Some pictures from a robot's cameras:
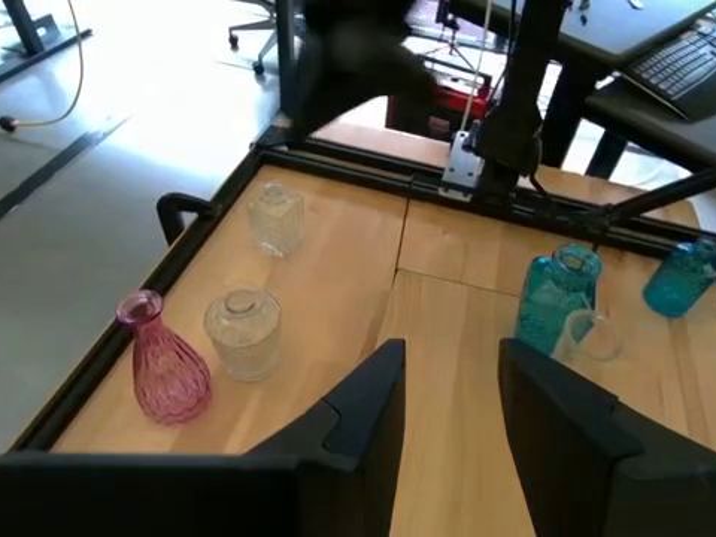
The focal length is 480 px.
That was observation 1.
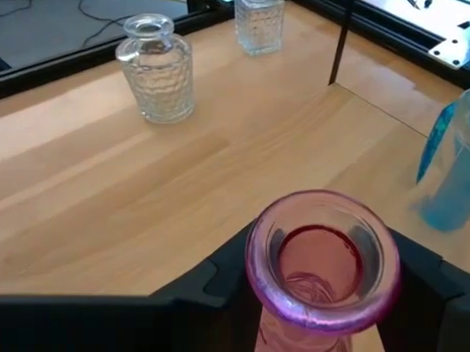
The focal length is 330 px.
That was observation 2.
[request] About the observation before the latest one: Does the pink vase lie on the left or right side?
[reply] left
